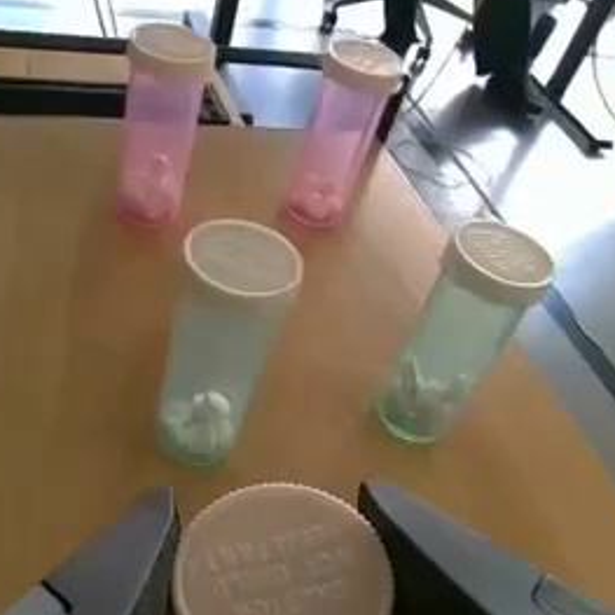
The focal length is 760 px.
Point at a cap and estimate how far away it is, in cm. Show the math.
Pixel: (281, 583)
Edge pixels: (174, 595), (391, 595)
Span in the image = 391 - 174 = 217 px
Physical span: about 2.5 cm
Distance = focal length * physical span / span in the image = 760 * 2.5 / 217 = 8.8 cm
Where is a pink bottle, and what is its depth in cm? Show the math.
Pixel: (361, 64)
Edge pixels: (322, 226), (369, 40)
Span in the image = sqrt((369 - 322)^2 + (226 - 40)^2) = 192 px
Physical span: about 6.6 cm
Distance = focal length * physical span / span in the image = 760 * 6.6 / 192 = 26.1 cm
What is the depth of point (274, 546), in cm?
8.9
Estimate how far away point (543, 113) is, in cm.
279.6
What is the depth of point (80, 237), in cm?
25.6
